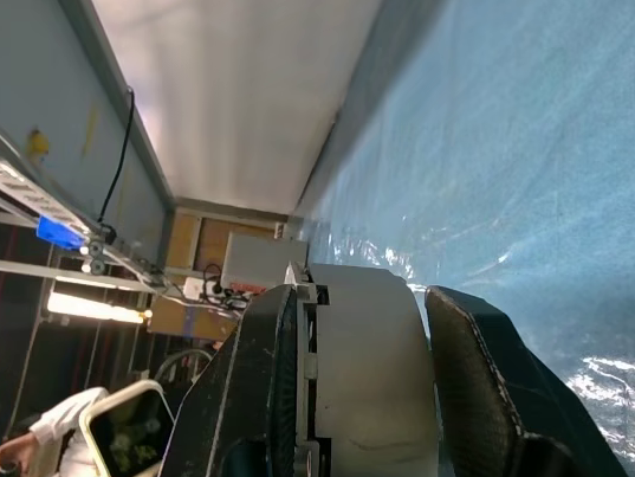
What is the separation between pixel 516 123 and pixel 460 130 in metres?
0.070

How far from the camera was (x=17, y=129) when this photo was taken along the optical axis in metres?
0.515

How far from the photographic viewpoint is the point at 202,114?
98.9 cm

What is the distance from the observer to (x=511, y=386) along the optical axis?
0.212ft

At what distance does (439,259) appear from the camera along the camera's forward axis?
0.973ft

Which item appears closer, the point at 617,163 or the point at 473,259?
the point at 617,163

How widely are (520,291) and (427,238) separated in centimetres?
12.3

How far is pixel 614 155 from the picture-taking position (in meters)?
0.166

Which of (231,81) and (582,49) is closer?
(582,49)

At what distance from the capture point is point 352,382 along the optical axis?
0.087 meters

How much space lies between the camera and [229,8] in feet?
2.393

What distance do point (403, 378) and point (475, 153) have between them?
21.5 cm

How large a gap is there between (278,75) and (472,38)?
1.990ft

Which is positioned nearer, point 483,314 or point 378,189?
point 483,314

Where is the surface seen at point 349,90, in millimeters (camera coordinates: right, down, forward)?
(54, -248, 794)

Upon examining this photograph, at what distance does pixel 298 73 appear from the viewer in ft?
2.839

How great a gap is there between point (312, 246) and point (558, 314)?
0.721 metres

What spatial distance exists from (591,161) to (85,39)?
678 millimetres

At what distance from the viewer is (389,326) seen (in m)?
0.098

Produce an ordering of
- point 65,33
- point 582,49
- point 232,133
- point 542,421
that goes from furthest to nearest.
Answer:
point 232,133 > point 65,33 > point 582,49 > point 542,421

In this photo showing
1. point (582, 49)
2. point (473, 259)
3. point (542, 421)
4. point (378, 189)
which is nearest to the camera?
point (542, 421)

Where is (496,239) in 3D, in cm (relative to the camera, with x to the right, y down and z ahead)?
(8.9, 0.1, 23.4)

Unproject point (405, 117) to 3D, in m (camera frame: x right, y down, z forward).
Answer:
(0.081, -0.112, 0.439)
